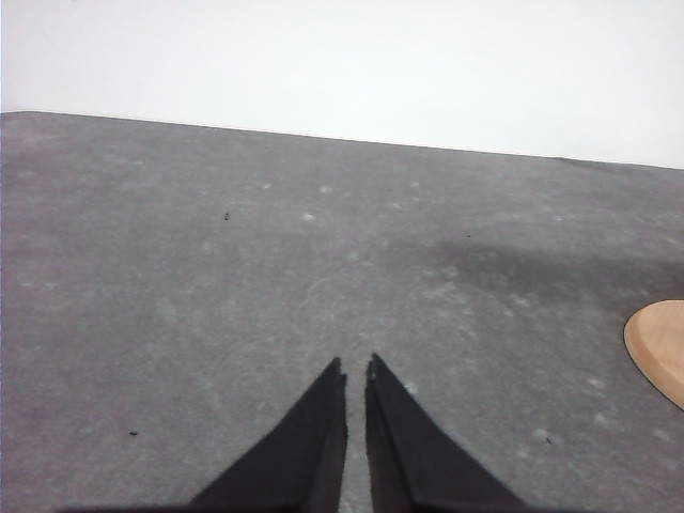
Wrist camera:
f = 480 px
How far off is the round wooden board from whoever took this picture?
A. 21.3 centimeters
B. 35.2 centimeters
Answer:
B
